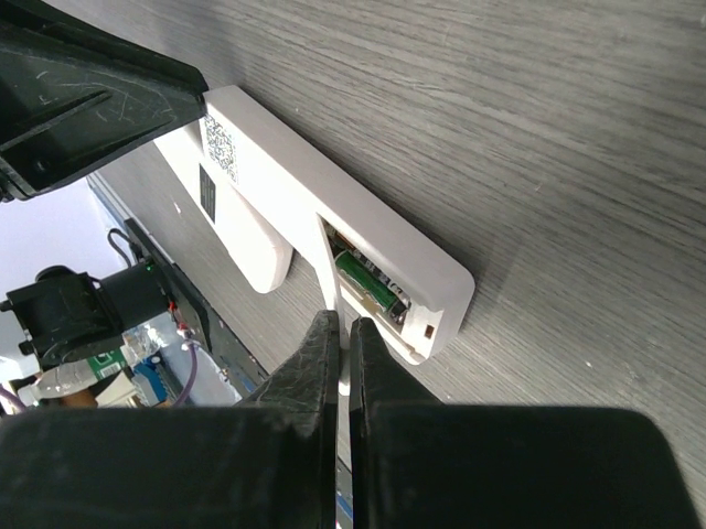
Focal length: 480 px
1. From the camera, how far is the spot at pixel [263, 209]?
20.1 centimeters.
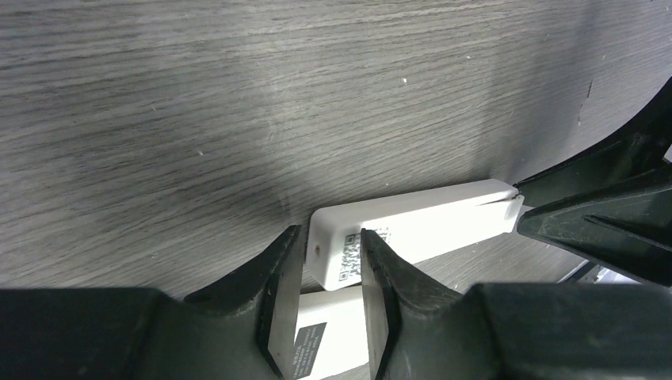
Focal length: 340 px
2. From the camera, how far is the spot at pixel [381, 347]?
8.0 centimeters.
